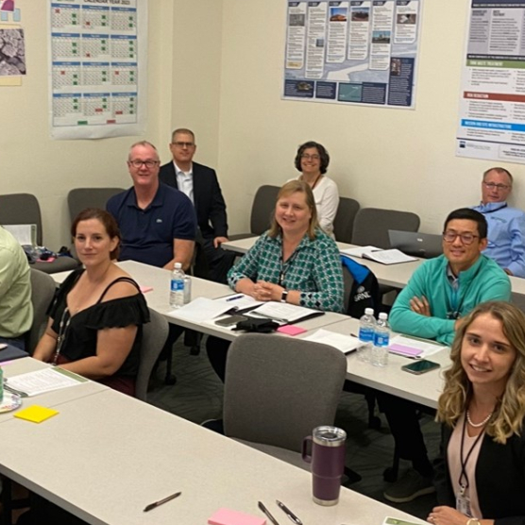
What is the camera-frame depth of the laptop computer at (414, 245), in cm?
560.2
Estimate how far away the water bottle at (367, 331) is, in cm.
381.2
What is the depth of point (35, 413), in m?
3.00
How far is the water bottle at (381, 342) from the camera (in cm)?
373.8
